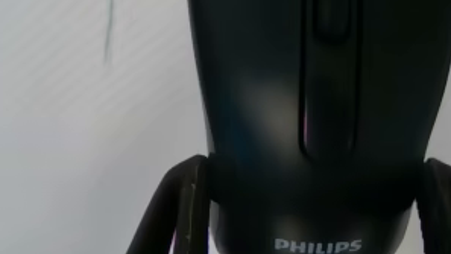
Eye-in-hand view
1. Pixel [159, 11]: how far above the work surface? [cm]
0 cm
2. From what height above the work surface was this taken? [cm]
22 cm
